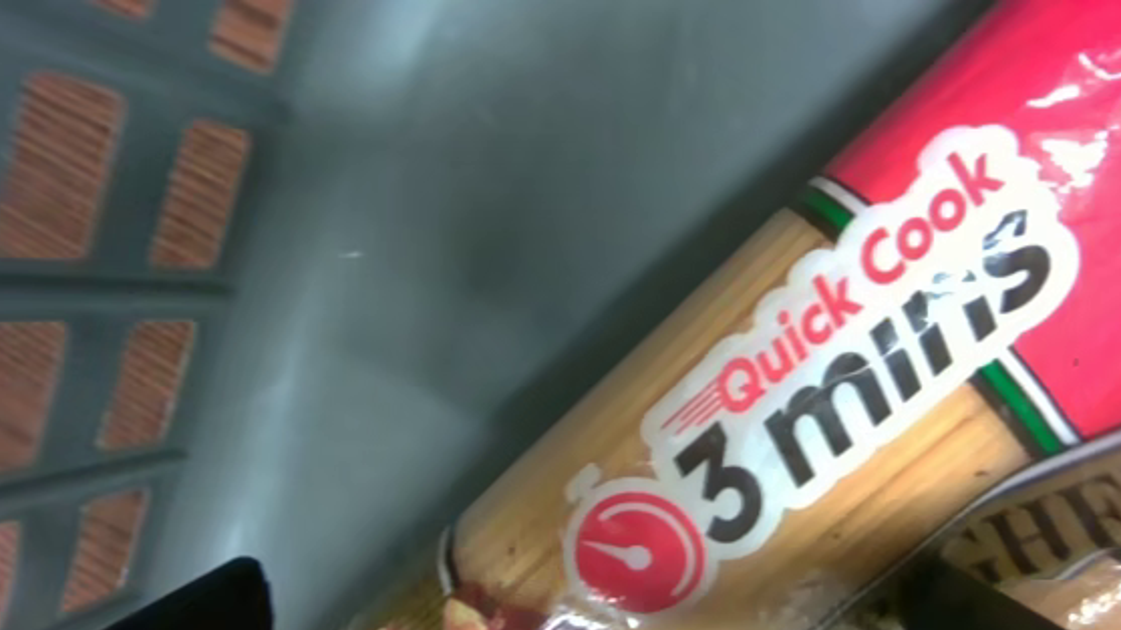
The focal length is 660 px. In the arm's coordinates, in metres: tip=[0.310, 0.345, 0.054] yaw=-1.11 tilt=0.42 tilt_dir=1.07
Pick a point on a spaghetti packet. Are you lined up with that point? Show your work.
Spaghetti packet: at (802, 403)
Going straight down, the gripper lands at: (575, 595)
Offset right in the image ≈ 0.030 m
Offset up in the image ≈ 0.031 m
Image right, in the arm's axes = (cos(yaw), sin(yaw)) = (cos(-1.11), sin(-1.11)) = (0.445, -0.896)
Image up, in the arm's axes = (-sin(yaw), cos(yaw)) = (0.896, 0.445)
Move = offset right × image right + offset up × image up = 0.030 × (0.445, -0.896) + 0.031 × (0.896, 0.445) = (0.041, -0.013) m
Goal = tip + move = (0.310, 0.345) + (0.041, -0.013) = (0.351, 0.332) m
Length of the move = √(0.041² + (-0.013)²) = 0.043 m
Lined up (within 0.02 m)? 0.043 ≥ 0.02, so no
